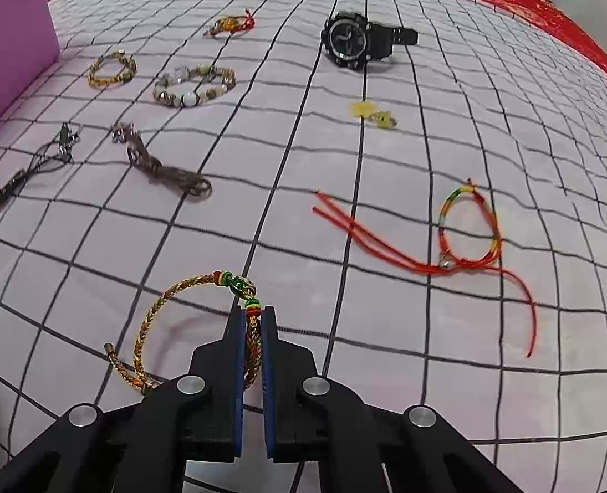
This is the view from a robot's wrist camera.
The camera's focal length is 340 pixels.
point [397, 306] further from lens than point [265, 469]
yes
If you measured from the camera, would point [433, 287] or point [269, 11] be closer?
point [433, 287]
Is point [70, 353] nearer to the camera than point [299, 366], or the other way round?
point [299, 366]
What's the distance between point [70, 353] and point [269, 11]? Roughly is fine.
~420 mm
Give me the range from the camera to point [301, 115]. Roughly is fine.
~232 mm
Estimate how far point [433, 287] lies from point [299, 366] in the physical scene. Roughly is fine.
~108 mm
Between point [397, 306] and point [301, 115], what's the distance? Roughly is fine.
~149 mm
